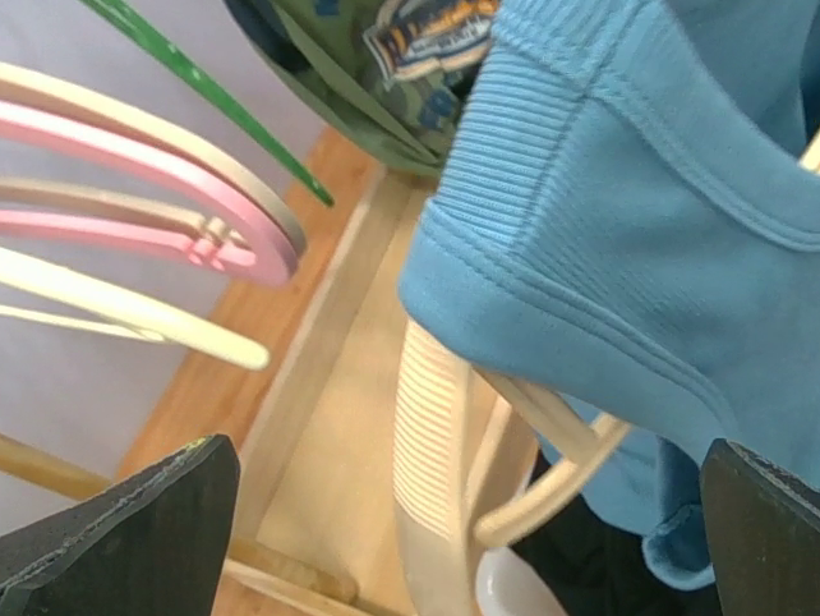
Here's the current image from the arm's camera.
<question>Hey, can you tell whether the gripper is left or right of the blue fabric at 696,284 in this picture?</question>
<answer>left</answer>
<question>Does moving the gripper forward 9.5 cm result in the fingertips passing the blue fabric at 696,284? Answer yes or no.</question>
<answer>yes</answer>
